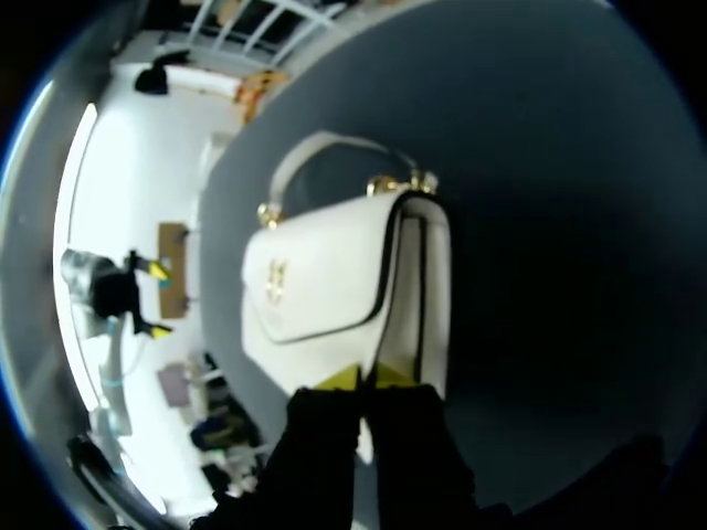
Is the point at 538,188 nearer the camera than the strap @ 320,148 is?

Yes

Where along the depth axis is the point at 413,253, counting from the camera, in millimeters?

Maybe 125 mm.

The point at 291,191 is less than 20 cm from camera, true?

No

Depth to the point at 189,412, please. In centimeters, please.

Roughly 192.7 cm.

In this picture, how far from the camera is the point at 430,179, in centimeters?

Estimated at 14.0 cm.

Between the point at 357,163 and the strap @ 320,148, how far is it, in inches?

It's about 2.6 in.

